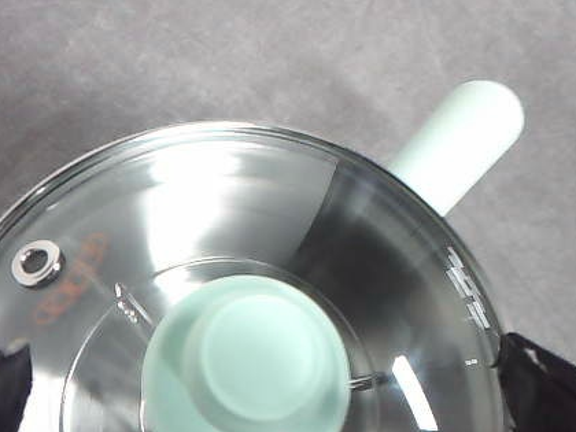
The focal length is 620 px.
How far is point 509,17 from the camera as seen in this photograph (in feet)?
1.41

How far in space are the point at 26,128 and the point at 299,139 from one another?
8.18 inches

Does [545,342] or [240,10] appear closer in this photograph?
[545,342]

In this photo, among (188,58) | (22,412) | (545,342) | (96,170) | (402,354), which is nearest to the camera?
(22,412)

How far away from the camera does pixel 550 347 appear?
341mm

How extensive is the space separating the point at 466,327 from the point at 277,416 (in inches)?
3.26

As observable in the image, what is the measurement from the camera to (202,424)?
138 mm

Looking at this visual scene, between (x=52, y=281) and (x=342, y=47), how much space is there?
0.28 m

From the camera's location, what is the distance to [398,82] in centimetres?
39.3

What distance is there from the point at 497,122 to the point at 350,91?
0.15m

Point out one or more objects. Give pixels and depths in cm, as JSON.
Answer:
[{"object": "lid", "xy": [217, 344], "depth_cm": 12.6}]

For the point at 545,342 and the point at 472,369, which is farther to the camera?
the point at 545,342

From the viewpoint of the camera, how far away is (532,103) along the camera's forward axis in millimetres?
404

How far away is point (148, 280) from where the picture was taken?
18.3 centimetres

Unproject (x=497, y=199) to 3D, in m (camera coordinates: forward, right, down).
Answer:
(0.372, 0.123, -0.010)

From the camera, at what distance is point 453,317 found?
0.19 m

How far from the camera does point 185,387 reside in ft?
0.44

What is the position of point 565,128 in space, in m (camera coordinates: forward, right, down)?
(0.400, 0.175, -0.056)
